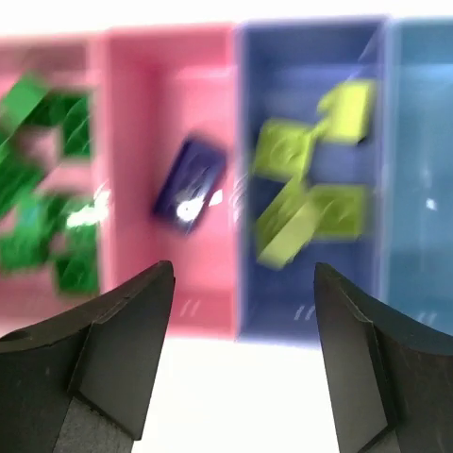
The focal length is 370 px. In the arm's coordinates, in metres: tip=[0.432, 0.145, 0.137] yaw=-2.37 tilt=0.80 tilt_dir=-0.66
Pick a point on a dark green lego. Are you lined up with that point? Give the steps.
Dark green lego: at (6, 176)
Spot straight below the gripper: (265, 244)
Gap right in the picture ≈ -0.183 m
Gap up in the picture ≈ 0.043 m
Picture right, in the arm's axes = (cos(yaw), sin(yaw)) = (cos(-2.37), sin(-2.37)) = (-0.717, -0.697)
Picture up, in the arm's axes = (-sin(yaw), cos(yaw)) = (0.697, -0.717)
Move = gap right * picture right + gap up * picture up = -0.183 * (-0.717, -0.697) + 0.043 * (0.697, -0.717) = (0.161, 0.097) m
Goal = tip + move = (0.432, 0.145) + (0.161, 0.097) = (0.593, 0.242) m
Distance to move = sqrt(0.161^2 + 0.097^2) = 0.188 m
Lined up (within 0.02 m)? 0.188 >= 0.02, so no
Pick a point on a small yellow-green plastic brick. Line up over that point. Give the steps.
Small yellow-green plastic brick: at (287, 226)
Spot straight below the gripper: (265, 244)
Gap right in the picture ≈ 0.013 m
Gap up in the picture ≈ 0.014 m
Picture right, in the arm's axes = (cos(yaw), sin(yaw)) = (cos(-2.37), sin(-2.37)) = (-0.717, -0.697)
Picture up, in the arm's axes = (-sin(yaw), cos(yaw)) = (0.697, -0.717)
Move = gap right * picture right + gap up * picture up = 0.013 * (-0.717, -0.697) + 0.014 * (0.697, -0.717) = (0.000, -0.019) m
Goal = tip + move = (0.432, 0.145) + (0.000, -0.019) = (0.432, 0.126) m
Distance to move = sqrt(0.000^2 + (-0.019)^2) = 0.019 m
Already lined up (within 0.02 m)? 0.019 < 0.02, so yes
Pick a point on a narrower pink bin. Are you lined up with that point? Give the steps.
Narrower pink bin: at (160, 84)
Spot straight below the gripper: (265, 244)
Gap right in the picture ≈ -0.077 m
Gap up in the picture ≈ 0.107 m
Picture right, in the arm's axes = (cos(yaw), sin(yaw)) = (cos(-2.37), sin(-2.37)) = (-0.717, -0.697)
Picture up, in the arm's axes = (-sin(yaw), cos(yaw)) = (0.697, -0.717)
Move = gap right * picture right + gap up * picture up = -0.077 * (-0.717, -0.697) + 0.107 * (0.697, -0.717) = (0.130, -0.023) m
Goal = tip + move = (0.432, 0.145) + (0.130, -0.023) = (0.562, 0.122) m
Distance to move = sqrt(0.130^2 + (-0.023)^2) = 0.132 m
Lined up (within 0.02 m)? 0.132 >= 0.02, so no
